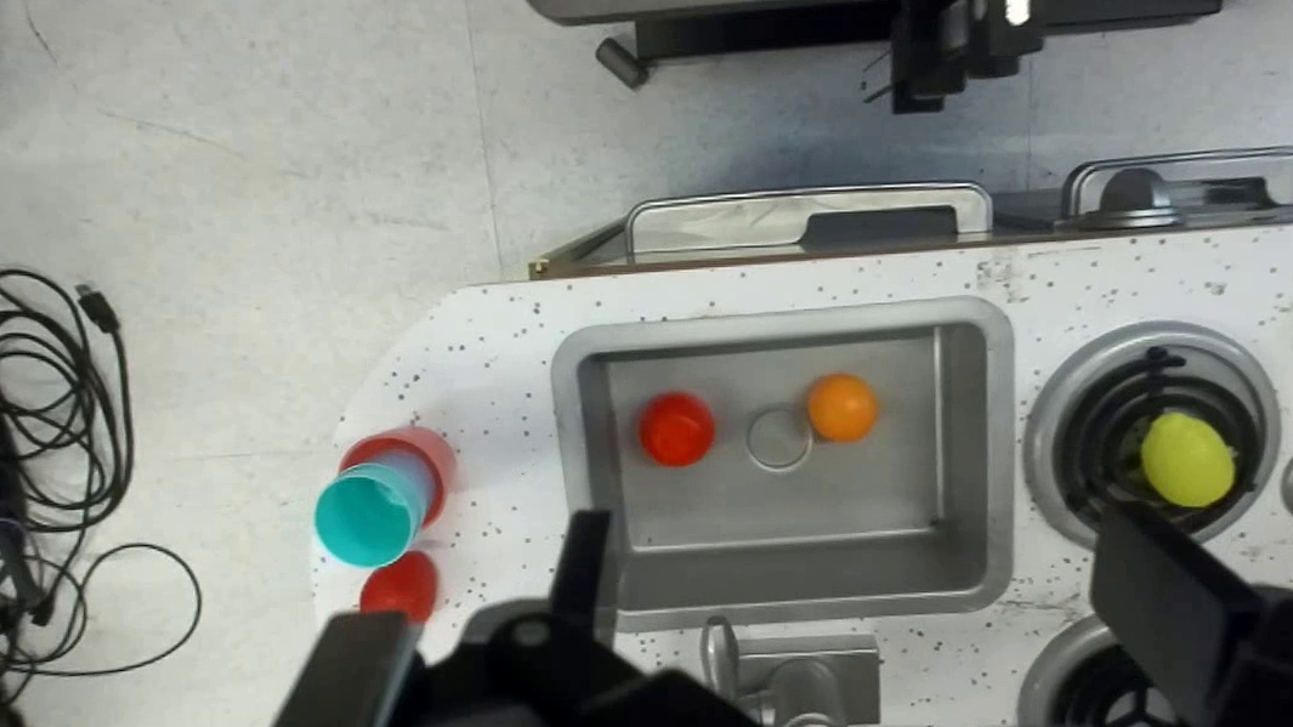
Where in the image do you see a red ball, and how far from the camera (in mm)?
(678, 427), 535 millimetres
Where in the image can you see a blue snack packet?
Blue snack packet not visible
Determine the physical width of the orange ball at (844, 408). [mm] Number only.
43
